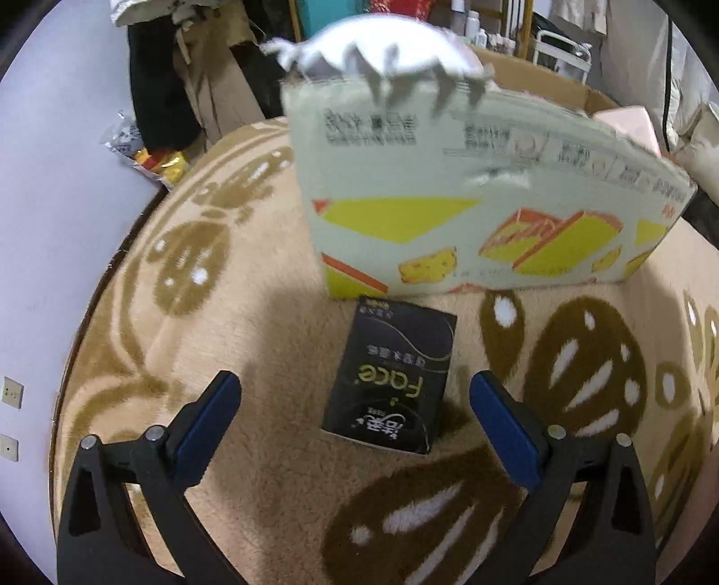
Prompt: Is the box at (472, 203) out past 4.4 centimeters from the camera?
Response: yes

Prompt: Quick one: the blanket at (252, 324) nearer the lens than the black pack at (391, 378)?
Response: no

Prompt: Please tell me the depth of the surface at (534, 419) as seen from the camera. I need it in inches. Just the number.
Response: 2.6

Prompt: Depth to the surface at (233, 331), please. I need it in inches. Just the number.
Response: 5.9

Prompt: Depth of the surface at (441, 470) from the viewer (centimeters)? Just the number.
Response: 10.9

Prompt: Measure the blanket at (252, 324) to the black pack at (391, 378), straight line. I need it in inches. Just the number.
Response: 3.4

